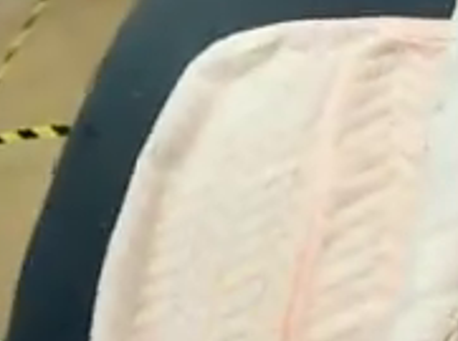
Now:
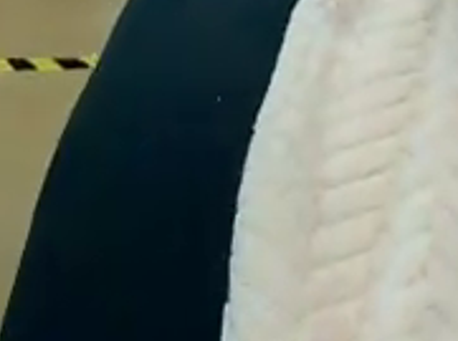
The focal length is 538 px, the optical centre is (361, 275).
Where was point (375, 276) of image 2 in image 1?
[168, 336]
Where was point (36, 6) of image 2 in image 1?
[74, 75]
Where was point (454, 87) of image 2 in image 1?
[230, 201]
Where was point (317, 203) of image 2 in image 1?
[141, 292]
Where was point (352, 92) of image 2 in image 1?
[168, 215]
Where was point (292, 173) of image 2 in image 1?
[129, 274]
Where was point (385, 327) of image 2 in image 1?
out of view
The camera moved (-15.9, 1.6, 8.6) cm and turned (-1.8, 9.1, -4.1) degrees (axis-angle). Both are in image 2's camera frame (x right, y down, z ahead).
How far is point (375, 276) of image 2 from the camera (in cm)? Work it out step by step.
In image 1: (168, 336)
Lens distortion: too large to triangulate
Depth by eye ≈ 18.0 cm
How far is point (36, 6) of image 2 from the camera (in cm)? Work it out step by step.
In image 1: (74, 75)
Lens distortion: too large to triangulate
Depth by eye ≈ 118.3 cm
